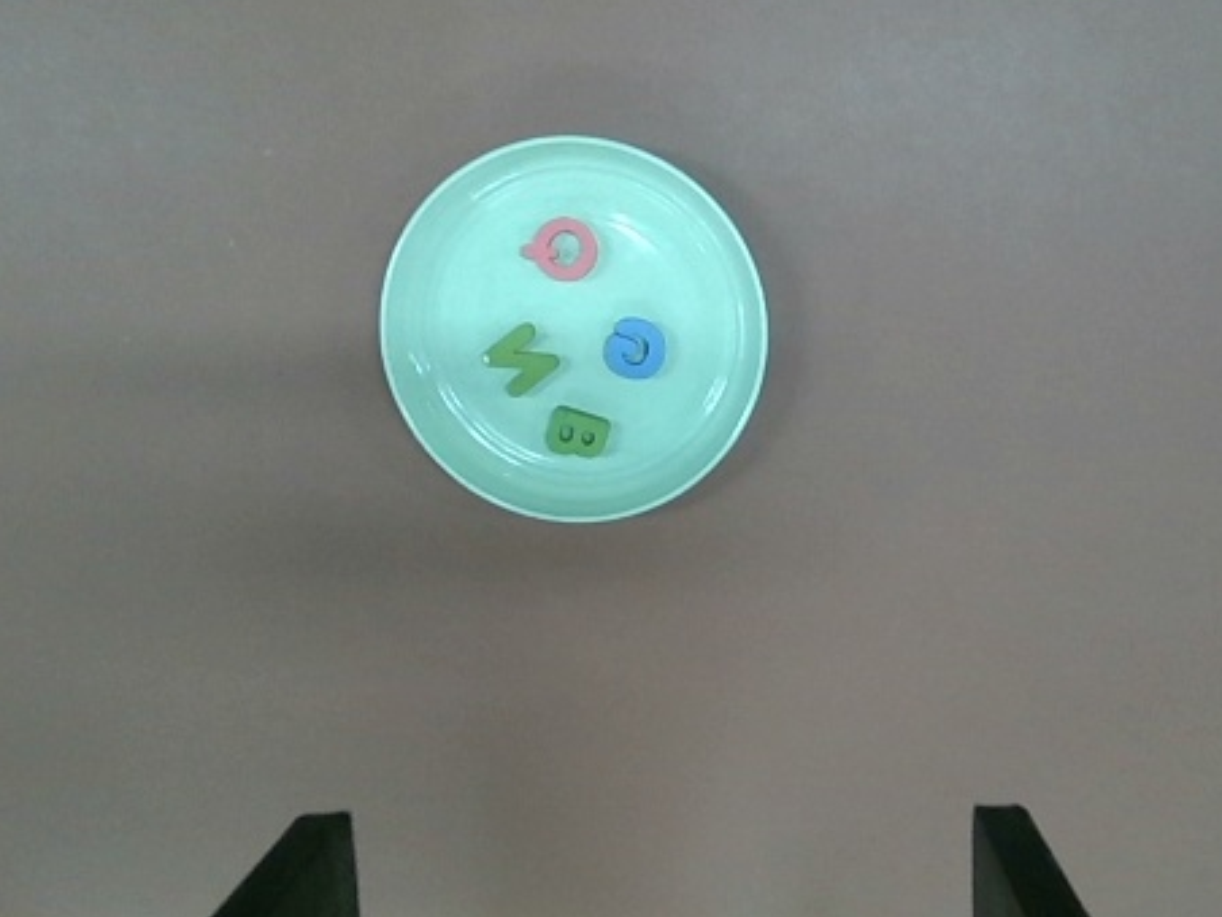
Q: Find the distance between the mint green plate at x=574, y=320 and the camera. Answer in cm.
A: Around 55.6 centimetres.
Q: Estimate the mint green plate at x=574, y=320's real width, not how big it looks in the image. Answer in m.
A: Around 0.196 metres.
